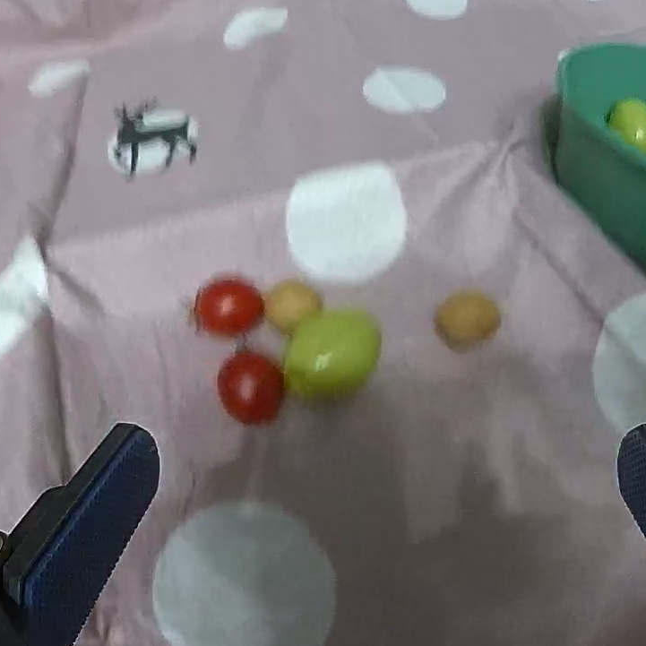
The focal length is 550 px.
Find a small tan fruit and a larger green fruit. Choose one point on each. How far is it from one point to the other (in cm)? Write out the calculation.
Small tan fruit: pixel (292, 303), depth: about 24.5 cm
Larger green fruit: pixel (331, 354), depth: about 21.8 cm
Offset across the image: about 2.8 cm
Depth offset = 24.5 - 21.8 = 2.7 cm
Total distance = sqrt(offset across the image^2 + depth offset^2) = sqrt(2.8^2 + 2.7^2) = 3.9 cm
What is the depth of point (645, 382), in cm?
22.5
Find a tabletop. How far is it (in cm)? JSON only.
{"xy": [486, 641], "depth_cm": 16.0}
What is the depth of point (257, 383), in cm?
21.3
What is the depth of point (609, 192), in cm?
27.3
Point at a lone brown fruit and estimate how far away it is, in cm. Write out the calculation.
Pixel: (467, 319)
Opposite edges: (437, 333), (496, 304)
Apparent size = sqrt((496 - 437)^2 + (333 - 304)^2) = 66 px
True size: about 3.0 cm
Depth = focal length * true size / apparent size = 550 * 3.0 / 66 = 25.0 cm
